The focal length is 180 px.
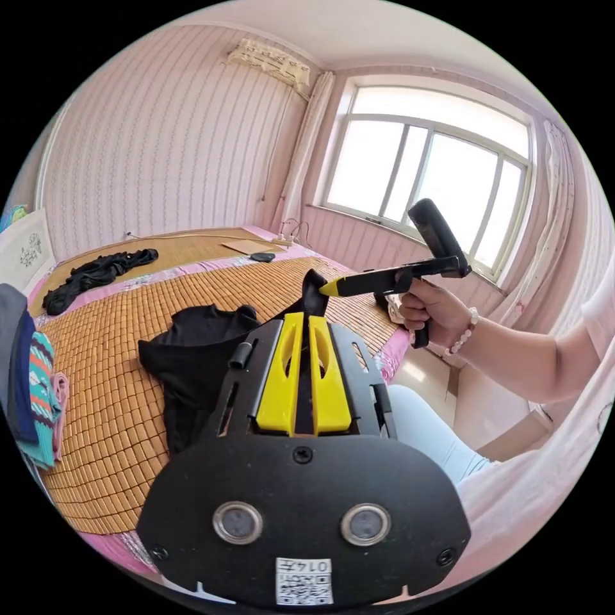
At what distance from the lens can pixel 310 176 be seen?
2.016 meters

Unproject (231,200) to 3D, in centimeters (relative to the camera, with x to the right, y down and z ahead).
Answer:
(-95.2, -136.9, 182.2)

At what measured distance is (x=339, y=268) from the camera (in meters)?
1.485

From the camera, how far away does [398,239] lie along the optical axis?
1676 mm

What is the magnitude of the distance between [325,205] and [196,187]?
1.669 metres

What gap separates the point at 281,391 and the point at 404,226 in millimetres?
2216

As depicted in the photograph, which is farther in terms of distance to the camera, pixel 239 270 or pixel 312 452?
pixel 239 270

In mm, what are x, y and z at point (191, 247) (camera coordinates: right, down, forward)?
(-960, -533, 1218)

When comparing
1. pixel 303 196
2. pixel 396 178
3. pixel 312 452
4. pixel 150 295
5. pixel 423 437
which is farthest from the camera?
pixel 303 196

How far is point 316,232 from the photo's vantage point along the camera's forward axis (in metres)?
2.306

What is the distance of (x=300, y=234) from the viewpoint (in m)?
2.462

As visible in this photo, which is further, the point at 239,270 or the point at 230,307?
the point at 239,270

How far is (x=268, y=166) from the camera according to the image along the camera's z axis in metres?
1.825

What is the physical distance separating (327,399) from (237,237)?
1.870m

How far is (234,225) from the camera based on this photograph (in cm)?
206.5

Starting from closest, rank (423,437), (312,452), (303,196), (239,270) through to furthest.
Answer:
1. (312,452)
2. (423,437)
3. (239,270)
4. (303,196)

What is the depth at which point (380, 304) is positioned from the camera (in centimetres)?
105.6

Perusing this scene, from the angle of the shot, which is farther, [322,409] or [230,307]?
[230,307]

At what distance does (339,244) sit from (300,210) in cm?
79.1

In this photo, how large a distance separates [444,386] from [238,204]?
3106 mm

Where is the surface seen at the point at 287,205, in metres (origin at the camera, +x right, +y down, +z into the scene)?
(-0.299, -1.435, 2.151)

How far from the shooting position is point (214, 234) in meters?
1.611

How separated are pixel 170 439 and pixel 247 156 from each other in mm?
2534
